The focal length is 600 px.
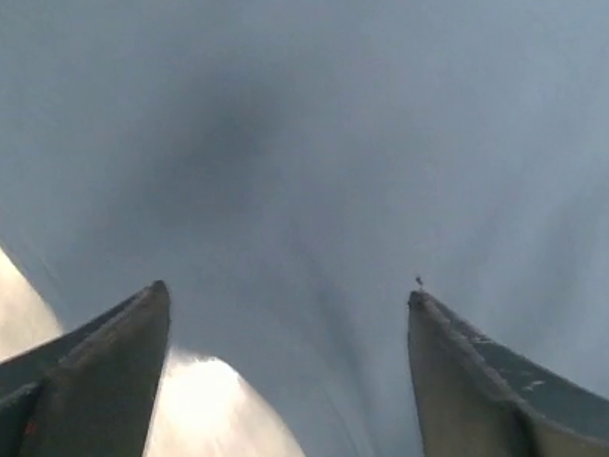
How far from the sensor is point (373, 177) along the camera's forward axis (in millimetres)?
274

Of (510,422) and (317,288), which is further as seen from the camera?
(317,288)

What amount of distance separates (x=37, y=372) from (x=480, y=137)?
23.7cm

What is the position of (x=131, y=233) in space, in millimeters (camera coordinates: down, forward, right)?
(2, 255, -74)

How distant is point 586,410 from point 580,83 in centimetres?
25.2

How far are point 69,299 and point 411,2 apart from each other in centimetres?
19.8

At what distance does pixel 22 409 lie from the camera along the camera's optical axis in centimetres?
7.7

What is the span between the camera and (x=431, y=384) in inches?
4.77

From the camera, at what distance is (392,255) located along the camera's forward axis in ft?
0.927

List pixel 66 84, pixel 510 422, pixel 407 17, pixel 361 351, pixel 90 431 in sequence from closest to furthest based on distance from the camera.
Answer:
pixel 510 422 → pixel 90 431 → pixel 66 84 → pixel 407 17 → pixel 361 351

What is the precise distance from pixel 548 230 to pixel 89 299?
0.222 m

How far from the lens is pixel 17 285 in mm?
249

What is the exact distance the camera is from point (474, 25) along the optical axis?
27.2cm

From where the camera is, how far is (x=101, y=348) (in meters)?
0.104

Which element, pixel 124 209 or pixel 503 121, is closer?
pixel 124 209

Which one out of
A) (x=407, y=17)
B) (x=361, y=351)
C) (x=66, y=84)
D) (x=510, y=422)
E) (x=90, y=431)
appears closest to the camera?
(x=510, y=422)

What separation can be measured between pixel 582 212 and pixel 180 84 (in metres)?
0.206

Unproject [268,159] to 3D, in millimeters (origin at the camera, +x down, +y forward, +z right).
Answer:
(-30, 262, -16)

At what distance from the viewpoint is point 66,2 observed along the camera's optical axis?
0.770ft

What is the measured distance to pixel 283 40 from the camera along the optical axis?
0.255 meters

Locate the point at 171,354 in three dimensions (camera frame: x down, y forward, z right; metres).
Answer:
(0.056, 0.268, -0.060)

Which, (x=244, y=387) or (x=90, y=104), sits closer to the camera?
(x=90, y=104)
